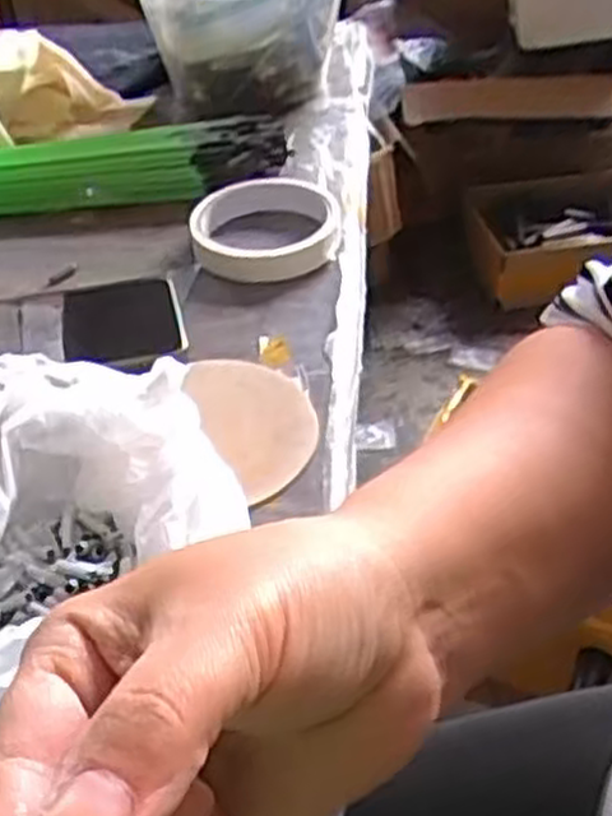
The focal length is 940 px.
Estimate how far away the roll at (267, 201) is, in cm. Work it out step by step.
Edges: (188, 231), (340, 231)
Real span: about 9.1 cm
Span in the image = 340 - 188 = 152 px
Depth = focal length * real span / span in the image = 940 * 9.1 / 152 = 56.3 cm
